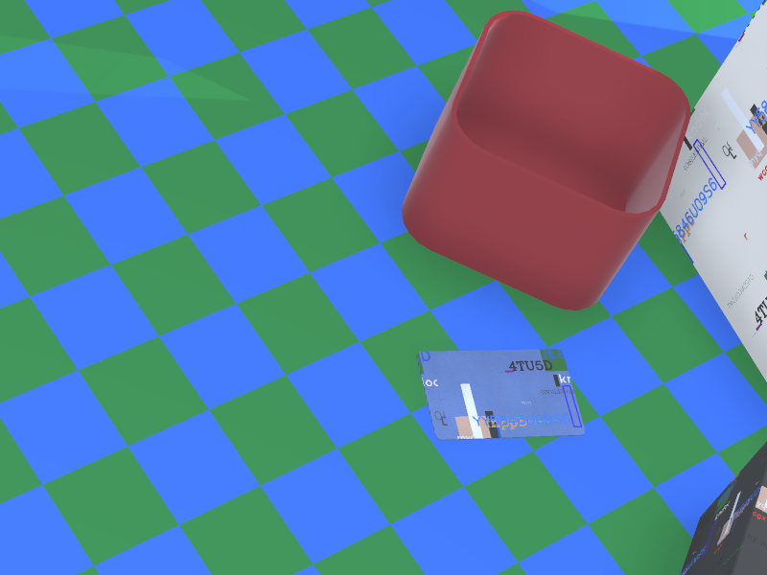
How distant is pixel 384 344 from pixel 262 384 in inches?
2.98

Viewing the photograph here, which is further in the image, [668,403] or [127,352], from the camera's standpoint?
[668,403]

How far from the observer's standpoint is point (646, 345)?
1138 mm

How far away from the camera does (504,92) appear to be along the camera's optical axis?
46.36 inches

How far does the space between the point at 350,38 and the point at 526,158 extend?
0.415ft

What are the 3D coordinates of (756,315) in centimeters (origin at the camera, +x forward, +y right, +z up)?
(114.1, 20.9, -1.6)

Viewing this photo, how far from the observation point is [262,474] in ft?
3.344

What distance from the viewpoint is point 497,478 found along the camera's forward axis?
3.474ft

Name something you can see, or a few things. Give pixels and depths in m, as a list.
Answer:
- bin (559, 135): 1.190 m

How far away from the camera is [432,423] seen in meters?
1.066

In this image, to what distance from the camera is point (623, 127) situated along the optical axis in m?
1.170

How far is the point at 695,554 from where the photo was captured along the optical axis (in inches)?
41.17

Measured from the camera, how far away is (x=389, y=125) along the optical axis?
1.174 meters

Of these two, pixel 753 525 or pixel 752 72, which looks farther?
pixel 752 72

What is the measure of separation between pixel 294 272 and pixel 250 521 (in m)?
0.155

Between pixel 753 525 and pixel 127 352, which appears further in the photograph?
pixel 127 352

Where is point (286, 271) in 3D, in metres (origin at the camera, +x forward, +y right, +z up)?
(1.094, -0.052, 0.008)
